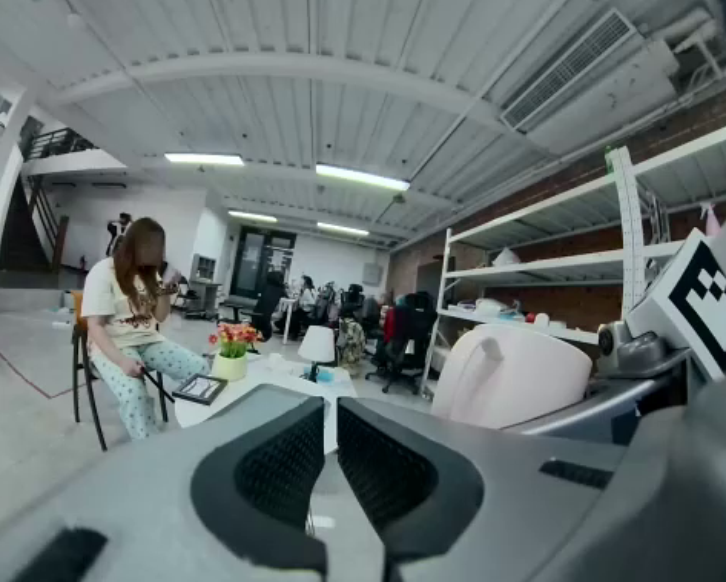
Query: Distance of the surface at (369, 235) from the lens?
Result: about 5.53 m
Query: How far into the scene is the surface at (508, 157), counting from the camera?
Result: about 2.36 m
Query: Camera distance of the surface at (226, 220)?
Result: about 5.09 m
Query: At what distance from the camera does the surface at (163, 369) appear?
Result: about 0.91 m
